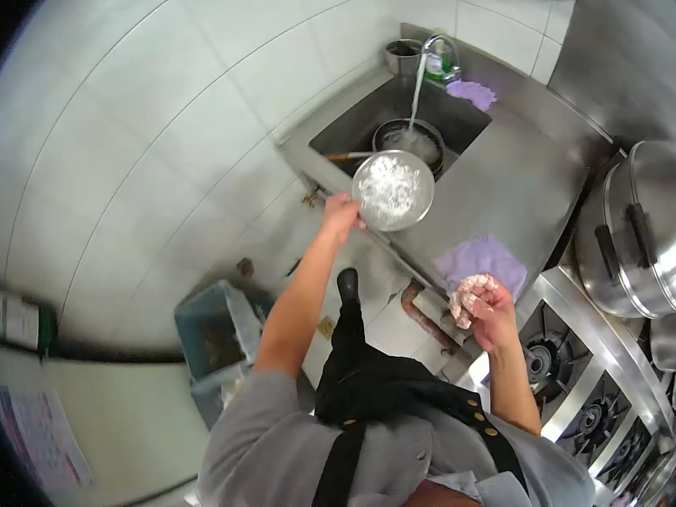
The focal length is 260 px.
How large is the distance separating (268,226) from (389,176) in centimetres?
77.7

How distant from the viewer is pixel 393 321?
4.669 ft

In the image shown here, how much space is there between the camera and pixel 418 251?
628 mm

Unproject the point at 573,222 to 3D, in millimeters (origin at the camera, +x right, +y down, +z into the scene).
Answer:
(662, -85, 512)

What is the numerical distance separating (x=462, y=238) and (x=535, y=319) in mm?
337

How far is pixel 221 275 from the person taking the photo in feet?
3.650

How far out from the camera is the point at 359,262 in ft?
4.927

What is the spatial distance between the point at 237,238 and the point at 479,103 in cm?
112.0

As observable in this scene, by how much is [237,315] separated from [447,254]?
2.594ft

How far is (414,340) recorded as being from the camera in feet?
4.429

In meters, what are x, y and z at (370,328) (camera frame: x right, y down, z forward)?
(0.182, 0.433, 1.456)

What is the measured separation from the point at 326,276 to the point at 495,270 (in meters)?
0.416

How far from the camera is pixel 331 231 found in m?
0.470

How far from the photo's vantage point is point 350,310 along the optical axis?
3.973 ft

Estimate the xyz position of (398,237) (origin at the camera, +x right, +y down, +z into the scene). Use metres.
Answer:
(0.155, -0.042, 0.654)

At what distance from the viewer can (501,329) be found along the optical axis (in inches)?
11.59

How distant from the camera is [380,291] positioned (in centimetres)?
145.4
